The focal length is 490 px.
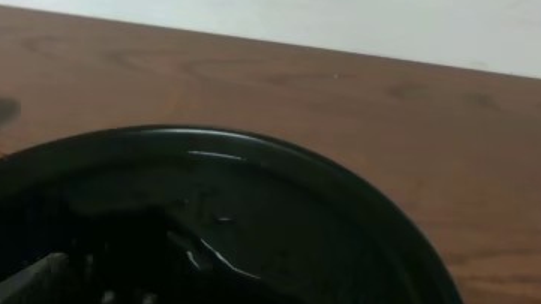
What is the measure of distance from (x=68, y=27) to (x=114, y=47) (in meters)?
0.092

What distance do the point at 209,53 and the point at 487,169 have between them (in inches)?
13.55

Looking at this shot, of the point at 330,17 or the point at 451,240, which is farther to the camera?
the point at 330,17

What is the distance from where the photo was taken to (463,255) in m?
0.336

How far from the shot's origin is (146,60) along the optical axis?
56.7 centimetres

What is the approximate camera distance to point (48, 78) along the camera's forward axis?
0.523 metres

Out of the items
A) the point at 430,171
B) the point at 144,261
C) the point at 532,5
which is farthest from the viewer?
the point at 532,5

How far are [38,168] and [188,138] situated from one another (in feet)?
0.369

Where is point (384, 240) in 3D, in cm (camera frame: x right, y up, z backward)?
(7.7, -5.9, -33.0)

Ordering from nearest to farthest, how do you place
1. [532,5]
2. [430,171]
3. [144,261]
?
[144,261] < [430,171] < [532,5]

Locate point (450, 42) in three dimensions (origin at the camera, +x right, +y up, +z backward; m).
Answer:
(0.223, 0.135, -0.580)

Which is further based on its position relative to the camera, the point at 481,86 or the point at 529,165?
the point at 481,86

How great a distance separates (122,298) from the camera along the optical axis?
11.64 inches

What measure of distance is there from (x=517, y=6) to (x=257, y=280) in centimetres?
45.1

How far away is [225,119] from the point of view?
472mm

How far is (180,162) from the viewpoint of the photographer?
0.401 meters

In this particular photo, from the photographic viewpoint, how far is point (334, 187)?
0.368 meters

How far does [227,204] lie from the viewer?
365 millimetres

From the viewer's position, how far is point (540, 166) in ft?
1.397

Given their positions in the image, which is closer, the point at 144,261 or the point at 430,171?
the point at 144,261

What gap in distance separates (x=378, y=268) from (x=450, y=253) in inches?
2.35

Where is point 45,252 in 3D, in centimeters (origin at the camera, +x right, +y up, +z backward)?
(-14.1, -6.2, -32.2)

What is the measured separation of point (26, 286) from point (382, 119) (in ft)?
1.413
